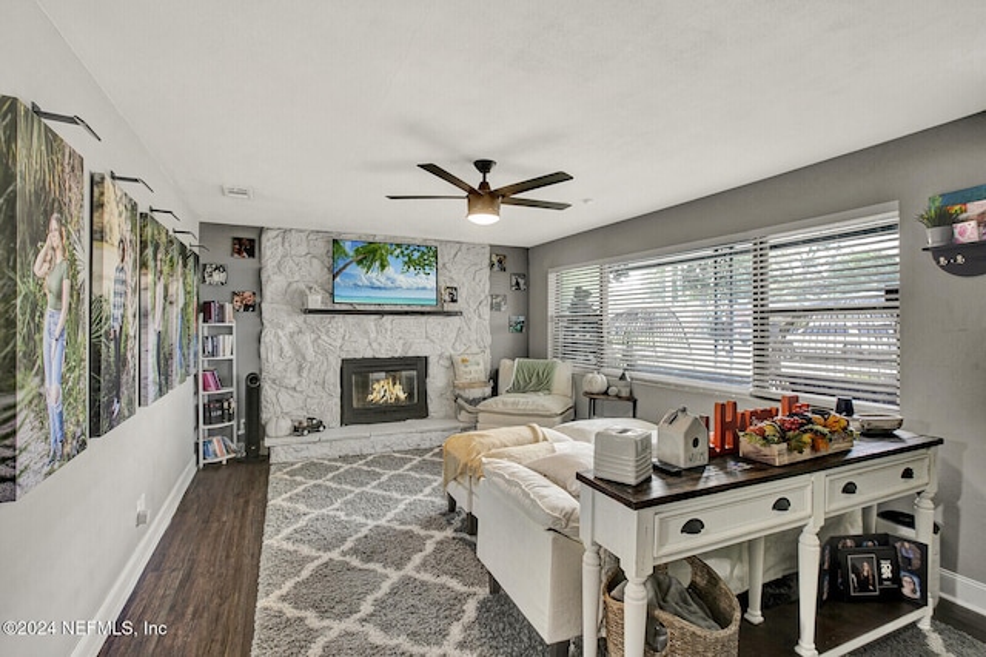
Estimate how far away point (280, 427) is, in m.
5.082
